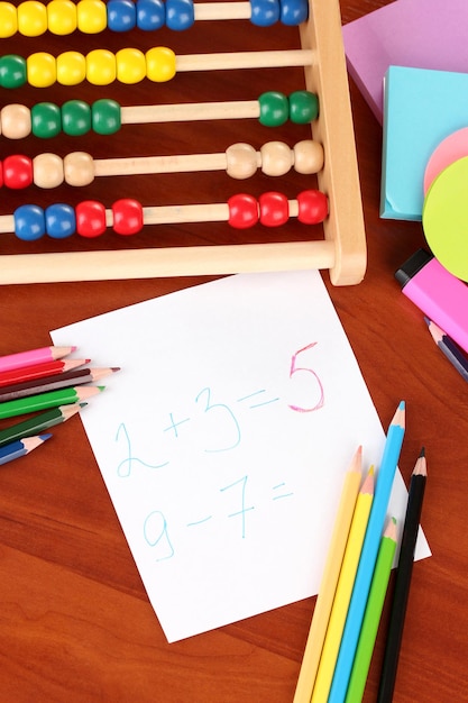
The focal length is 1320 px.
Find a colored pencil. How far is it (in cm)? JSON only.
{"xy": [402, 580], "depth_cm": 56.8}
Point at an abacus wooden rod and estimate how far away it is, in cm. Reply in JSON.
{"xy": [163, 164], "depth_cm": 59.3}
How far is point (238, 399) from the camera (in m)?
0.59
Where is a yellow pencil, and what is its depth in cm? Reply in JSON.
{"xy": [329, 580], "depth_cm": 56.5}
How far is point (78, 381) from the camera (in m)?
0.58
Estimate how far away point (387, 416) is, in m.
0.60
